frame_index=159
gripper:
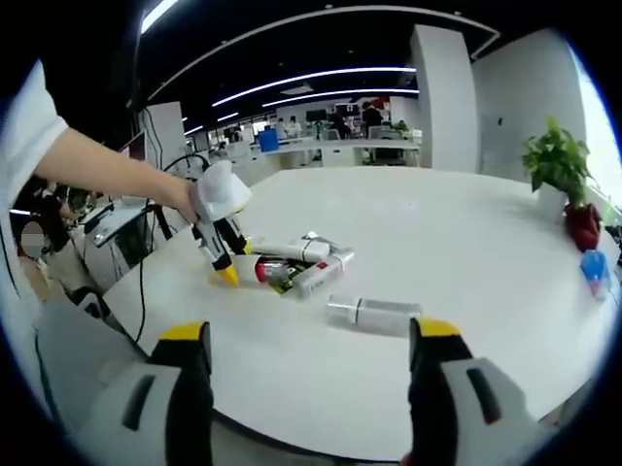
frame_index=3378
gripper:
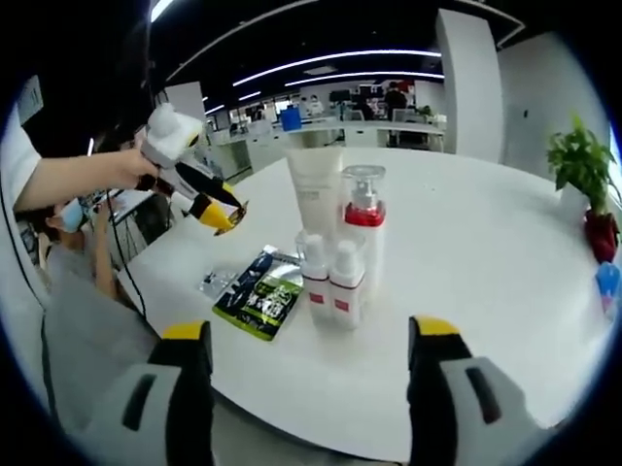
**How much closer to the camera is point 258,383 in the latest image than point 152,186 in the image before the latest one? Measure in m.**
0.06m

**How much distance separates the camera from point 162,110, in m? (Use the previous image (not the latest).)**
3.10m

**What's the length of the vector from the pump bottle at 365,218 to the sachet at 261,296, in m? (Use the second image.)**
0.18m

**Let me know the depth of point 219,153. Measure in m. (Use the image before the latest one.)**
3.23m

